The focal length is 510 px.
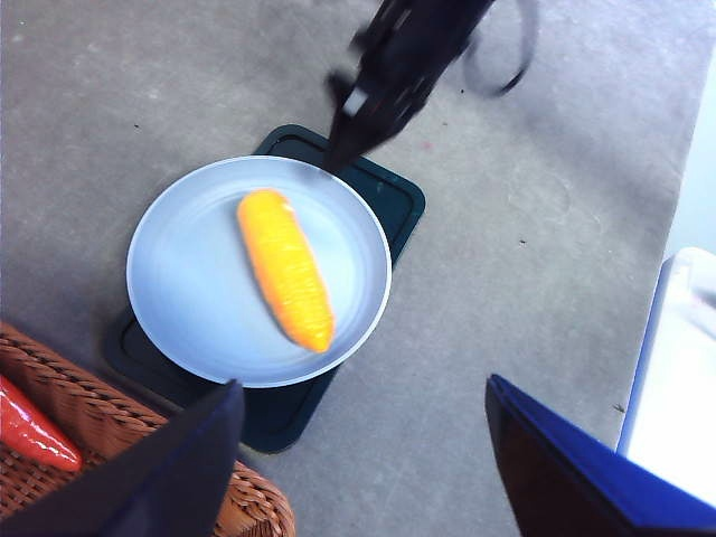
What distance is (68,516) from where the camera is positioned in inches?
2.75

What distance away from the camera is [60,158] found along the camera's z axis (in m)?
0.457

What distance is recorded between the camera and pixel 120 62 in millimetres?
515

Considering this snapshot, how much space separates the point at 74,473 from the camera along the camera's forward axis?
13.26 inches

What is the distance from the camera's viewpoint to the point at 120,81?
19.84 inches

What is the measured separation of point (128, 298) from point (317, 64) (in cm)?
31.3

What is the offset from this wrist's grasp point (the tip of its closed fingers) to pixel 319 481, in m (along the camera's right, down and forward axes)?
(-0.035, 0.123, 0.243)

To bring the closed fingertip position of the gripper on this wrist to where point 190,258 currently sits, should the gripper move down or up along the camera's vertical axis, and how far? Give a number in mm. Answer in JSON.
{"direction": "up", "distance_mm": 38}

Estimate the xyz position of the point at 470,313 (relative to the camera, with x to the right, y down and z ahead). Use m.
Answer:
(0.090, 0.039, 0.442)

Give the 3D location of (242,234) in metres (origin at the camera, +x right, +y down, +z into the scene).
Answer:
(-0.108, -0.030, 0.443)

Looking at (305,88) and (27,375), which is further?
(305,88)

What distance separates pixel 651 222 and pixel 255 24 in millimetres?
468

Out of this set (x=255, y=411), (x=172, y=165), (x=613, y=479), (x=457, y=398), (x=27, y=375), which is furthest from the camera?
(x=172, y=165)

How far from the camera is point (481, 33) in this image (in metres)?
0.606

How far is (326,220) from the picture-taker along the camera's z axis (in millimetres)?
460

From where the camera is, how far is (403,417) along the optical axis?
1.289 feet

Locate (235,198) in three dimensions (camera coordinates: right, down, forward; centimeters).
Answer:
(-11.7, -6.3, 45.6)

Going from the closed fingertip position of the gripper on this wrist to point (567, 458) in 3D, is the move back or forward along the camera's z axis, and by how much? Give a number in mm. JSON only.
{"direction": "back", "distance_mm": 41}

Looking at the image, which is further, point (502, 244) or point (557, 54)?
point (557, 54)

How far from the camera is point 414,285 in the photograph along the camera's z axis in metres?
0.447

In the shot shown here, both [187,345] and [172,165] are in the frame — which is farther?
[172,165]

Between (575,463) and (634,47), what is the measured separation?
698mm

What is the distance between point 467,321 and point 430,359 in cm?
5.0

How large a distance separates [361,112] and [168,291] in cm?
20.7

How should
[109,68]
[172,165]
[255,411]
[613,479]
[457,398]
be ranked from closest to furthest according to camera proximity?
[613,479], [255,411], [457,398], [172,165], [109,68]

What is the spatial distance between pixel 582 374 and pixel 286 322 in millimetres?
251

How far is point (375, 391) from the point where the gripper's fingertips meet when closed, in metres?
0.284
